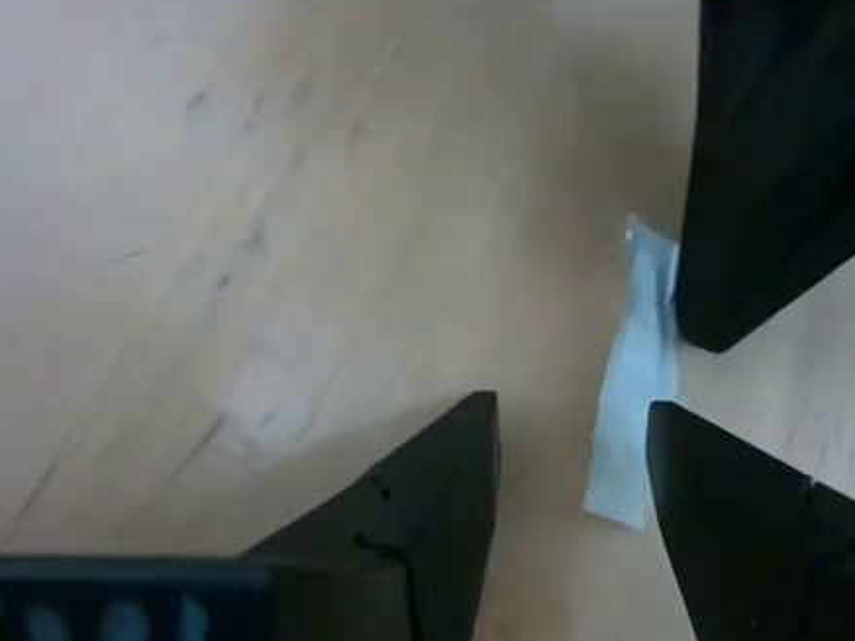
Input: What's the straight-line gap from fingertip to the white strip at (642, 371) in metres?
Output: Approx. 0.024 meters.
